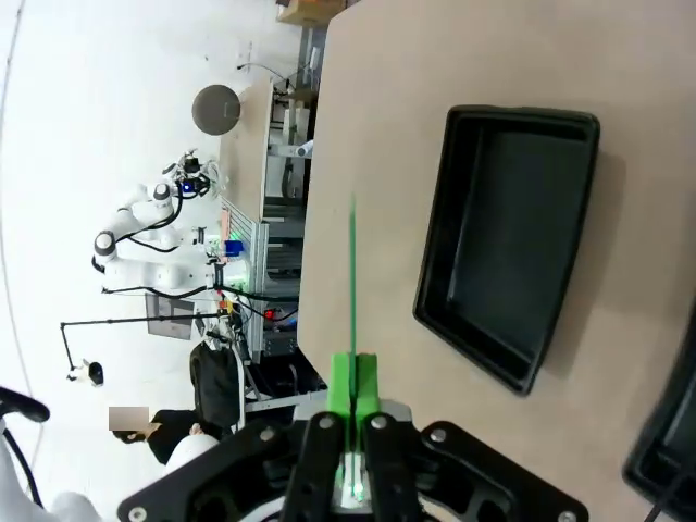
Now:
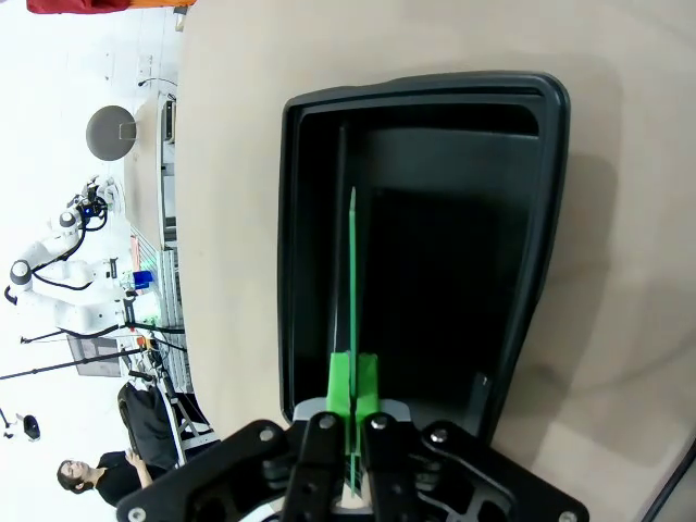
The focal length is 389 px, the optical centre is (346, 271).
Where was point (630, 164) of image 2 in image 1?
[632, 161]
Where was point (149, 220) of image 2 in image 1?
[247, 194]
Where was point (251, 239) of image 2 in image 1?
[394, 200]
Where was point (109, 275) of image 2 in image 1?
[196, 242]
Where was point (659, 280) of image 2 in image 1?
[645, 218]
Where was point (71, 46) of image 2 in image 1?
[172, 24]
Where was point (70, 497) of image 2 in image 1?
[119, 446]
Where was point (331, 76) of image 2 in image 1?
[472, 96]
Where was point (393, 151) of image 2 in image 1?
[511, 147]
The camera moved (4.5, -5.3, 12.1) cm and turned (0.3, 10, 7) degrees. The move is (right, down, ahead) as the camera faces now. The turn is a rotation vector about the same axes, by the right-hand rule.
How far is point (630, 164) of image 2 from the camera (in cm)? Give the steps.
In image 1: (632, 161)
Lens distortion: too large to triangulate
Depth by eye ≈ 9.3 cm
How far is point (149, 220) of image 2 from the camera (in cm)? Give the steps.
In image 1: (247, 194)
Lens distortion: too large to triangulate
Depth by eye ≈ 141.1 cm
